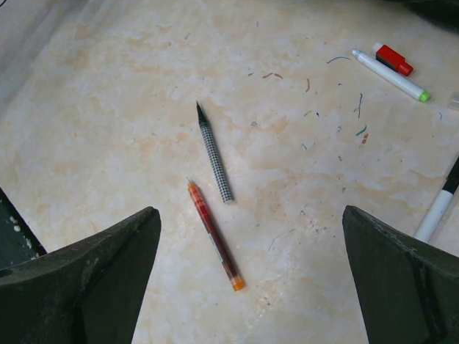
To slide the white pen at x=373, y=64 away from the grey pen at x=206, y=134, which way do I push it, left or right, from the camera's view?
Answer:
Right.
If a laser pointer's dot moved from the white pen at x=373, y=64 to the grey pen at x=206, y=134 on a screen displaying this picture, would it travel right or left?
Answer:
Left.
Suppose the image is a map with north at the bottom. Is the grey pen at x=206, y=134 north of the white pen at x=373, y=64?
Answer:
Yes.
